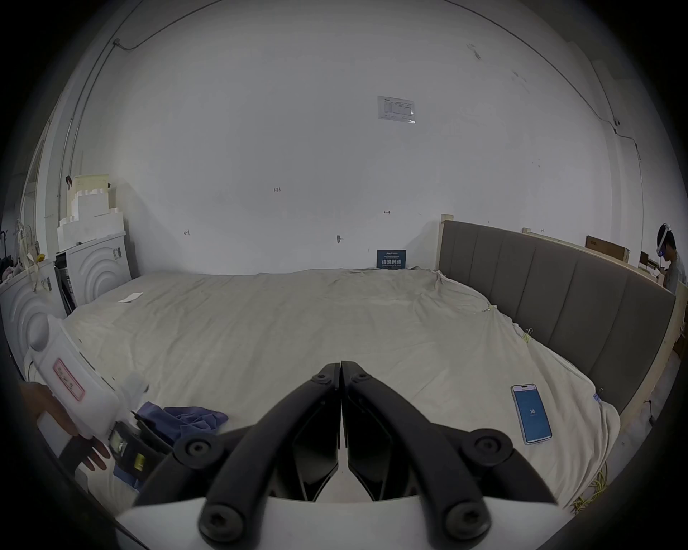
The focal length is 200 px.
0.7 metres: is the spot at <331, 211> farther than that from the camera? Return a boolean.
True
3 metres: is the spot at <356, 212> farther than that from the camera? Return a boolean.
False
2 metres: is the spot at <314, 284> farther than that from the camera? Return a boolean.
False
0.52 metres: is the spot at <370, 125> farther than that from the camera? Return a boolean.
True
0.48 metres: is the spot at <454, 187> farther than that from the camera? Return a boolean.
True
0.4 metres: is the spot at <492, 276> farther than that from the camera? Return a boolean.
True
